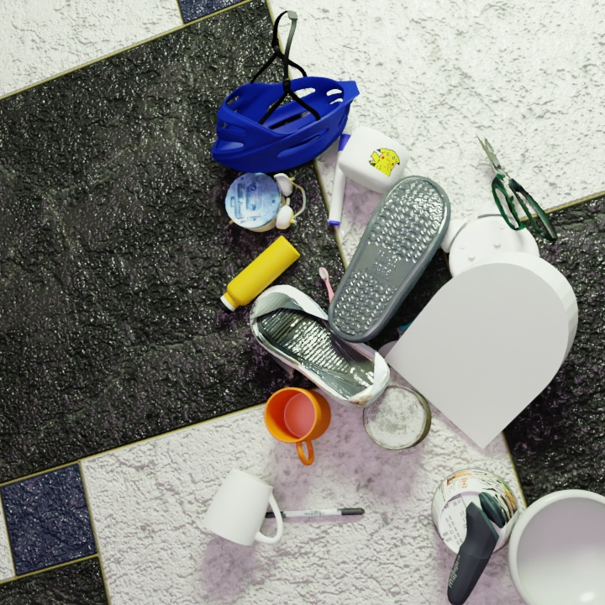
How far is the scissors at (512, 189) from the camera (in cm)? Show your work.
Opposite edges: (478, 140), (557, 237)
Physical size across the view ~ 18.2 cm
Size in pixels = sqrt((557 - 478)**2 + (237 - 140)**2) = 125 px
Focal length ~ 770 px
Distance = focal length * physical size / size in pixels = 770 * 18.2 / 125 = 112.1 cm
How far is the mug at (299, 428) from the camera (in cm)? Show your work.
Opposite edges: (325, 399), (299, 460)
Physical size across the view ~ 9.6 cm
Size in pixels = sqrt((325 - 299)**2 + (460 - 399)**2) = 66 px
Distance = focal length * physical size / size in pixels = 770 * 9.6 / 66 = 112.0 cm
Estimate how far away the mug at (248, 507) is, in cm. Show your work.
Opposite edges: (214, 495), (283, 530)
Physical size across the view ~ 11.3 cm
Size in pixels = sqrt((283 - 214)**2 + (530 - 495)**2) = 77 px
Distance = focal length * physical size / size in pixels = 770 * 11.3 / 77 = 113.0 cm
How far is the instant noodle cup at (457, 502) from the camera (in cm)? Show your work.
Opposite edges: (431, 510), (518, 510)
Physical size across the view ~ 11.8 cm
Size in pixels = 518 - 431 = 87 px
Distance = focal length * physical size / size in pixels = 770 * 11.8 / 87 = 104.4 cm
